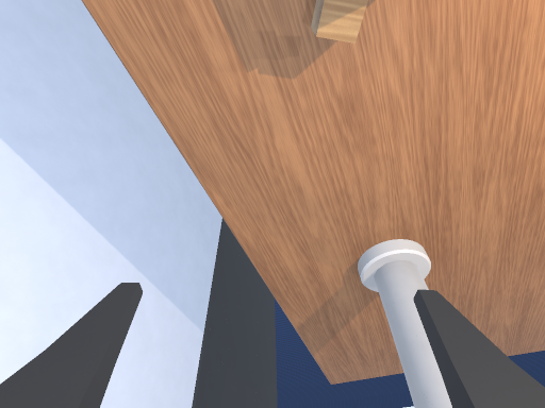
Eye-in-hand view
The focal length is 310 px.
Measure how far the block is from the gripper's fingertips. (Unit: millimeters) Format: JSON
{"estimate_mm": 187}
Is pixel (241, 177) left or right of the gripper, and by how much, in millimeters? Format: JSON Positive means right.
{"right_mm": -38}
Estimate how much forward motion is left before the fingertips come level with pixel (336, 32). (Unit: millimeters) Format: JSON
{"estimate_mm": 174}
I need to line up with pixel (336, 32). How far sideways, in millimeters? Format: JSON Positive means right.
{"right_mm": 39}
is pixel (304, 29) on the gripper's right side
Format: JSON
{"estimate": true}
